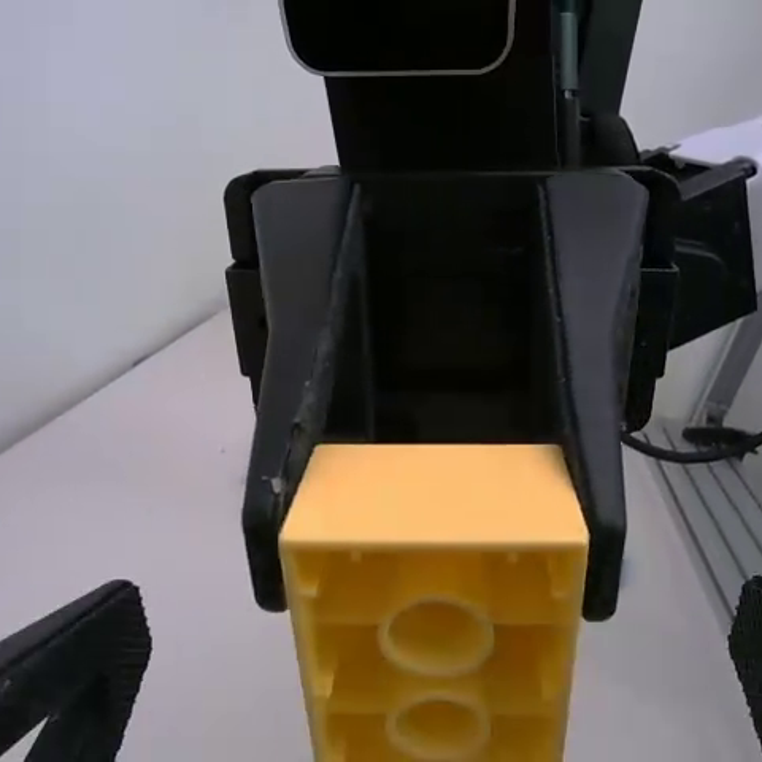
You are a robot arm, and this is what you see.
To aim at the yellow block located at 434,497, must I shift up or down in what my camera sees? Answer: up
